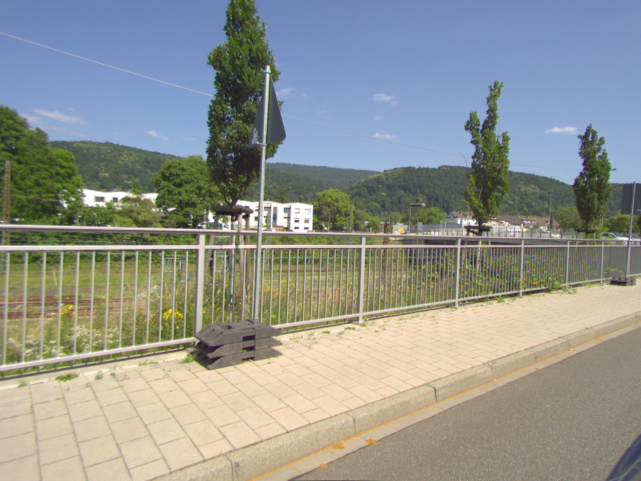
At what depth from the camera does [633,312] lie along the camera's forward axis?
7305 millimetres

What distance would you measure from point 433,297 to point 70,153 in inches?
3162

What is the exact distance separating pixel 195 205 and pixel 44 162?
25003mm

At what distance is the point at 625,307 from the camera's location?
7772mm

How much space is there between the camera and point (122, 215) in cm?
7457

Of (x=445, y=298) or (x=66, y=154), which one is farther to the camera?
(x=66, y=154)

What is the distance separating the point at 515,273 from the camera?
28.8 feet

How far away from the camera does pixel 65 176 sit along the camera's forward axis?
73.8 meters

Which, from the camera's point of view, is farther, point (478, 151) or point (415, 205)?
point (415, 205)

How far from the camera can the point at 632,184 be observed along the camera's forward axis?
11745mm

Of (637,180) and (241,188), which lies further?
(637,180)

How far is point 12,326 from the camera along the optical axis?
1219 inches

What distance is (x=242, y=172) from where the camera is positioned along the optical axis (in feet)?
22.4

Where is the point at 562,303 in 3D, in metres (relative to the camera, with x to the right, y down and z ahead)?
(4.89, 1.23, 7.87)

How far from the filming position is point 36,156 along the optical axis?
66198 millimetres

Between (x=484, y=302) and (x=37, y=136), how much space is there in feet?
266

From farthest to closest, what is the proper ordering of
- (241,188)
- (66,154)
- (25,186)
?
(66,154) > (25,186) > (241,188)

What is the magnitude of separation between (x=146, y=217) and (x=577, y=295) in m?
73.7

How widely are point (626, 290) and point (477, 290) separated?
5225mm

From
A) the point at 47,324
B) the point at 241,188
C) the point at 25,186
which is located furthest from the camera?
the point at 25,186

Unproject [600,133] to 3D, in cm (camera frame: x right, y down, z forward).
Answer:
(1054, -386, 1455)

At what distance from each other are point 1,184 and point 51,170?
297 inches

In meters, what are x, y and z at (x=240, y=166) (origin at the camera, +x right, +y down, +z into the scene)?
(-1.26, -1.12, 6.29)
